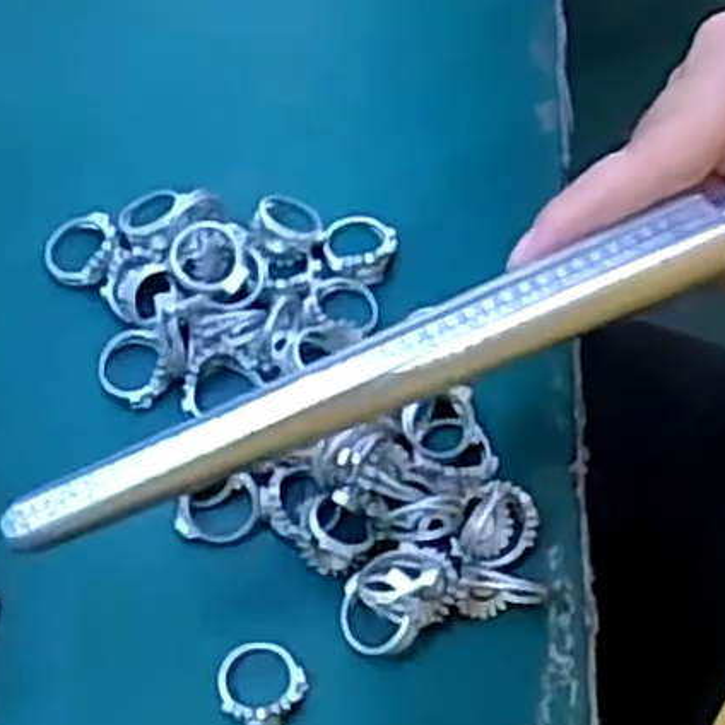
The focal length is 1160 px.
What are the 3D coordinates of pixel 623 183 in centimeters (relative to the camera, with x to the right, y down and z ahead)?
(6.4, -4.3, 28.5)

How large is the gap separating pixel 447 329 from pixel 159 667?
0.396 feet

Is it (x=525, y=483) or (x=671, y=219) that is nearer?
(x=671, y=219)

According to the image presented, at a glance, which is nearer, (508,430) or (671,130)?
(671,130)

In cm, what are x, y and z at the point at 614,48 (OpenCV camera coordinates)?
(28.0, -34.8, 130.4)

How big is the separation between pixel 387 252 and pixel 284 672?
4.91 inches

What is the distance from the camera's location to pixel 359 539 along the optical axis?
0.999 feet

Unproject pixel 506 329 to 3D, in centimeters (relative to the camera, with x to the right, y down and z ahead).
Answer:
(3.3, -0.8, 26.9)

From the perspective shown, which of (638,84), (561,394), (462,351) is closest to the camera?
(462,351)

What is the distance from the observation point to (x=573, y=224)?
28.6 centimetres

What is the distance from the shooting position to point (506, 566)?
305mm

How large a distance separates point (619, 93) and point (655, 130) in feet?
3.623

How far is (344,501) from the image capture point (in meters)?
0.303

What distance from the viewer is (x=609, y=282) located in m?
0.278

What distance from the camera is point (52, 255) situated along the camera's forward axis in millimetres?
344

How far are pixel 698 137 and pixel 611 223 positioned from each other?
29mm

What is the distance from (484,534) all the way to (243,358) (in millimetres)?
84

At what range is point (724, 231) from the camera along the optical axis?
0.290 meters

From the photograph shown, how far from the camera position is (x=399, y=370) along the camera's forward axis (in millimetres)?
260

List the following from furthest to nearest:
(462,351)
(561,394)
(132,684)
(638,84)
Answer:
(638,84) → (561,394) → (132,684) → (462,351)

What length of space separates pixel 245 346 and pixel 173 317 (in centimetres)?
2.3

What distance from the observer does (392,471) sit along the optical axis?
0.309m
